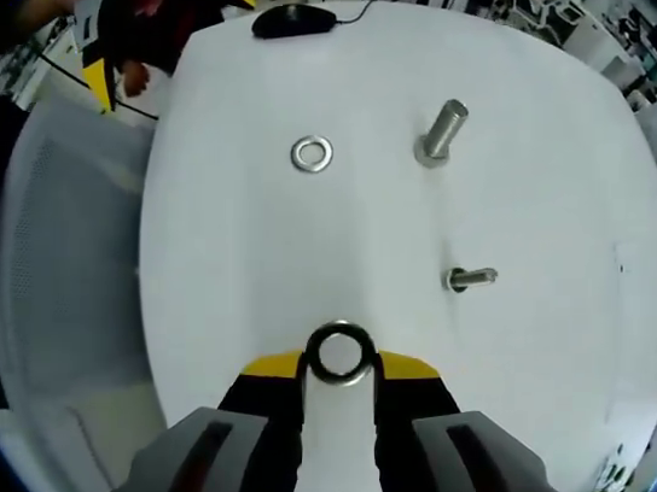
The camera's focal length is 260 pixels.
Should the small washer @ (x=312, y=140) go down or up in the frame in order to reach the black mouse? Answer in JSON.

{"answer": "up"}

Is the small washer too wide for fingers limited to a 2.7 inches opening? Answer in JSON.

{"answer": false}

